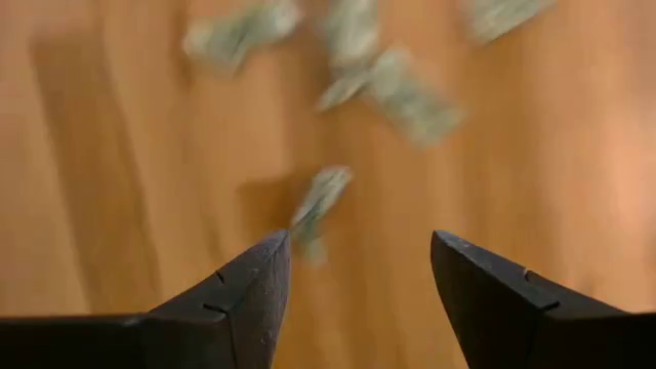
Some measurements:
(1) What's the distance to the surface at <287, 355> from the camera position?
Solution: 203 millimetres
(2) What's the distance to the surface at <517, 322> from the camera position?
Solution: 65 millimetres
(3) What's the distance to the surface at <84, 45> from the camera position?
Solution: 184 millimetres
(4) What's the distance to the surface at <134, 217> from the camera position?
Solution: 191 millimetres
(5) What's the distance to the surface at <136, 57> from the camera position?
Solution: 186 millimetres
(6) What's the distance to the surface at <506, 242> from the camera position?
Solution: 210 millimetres
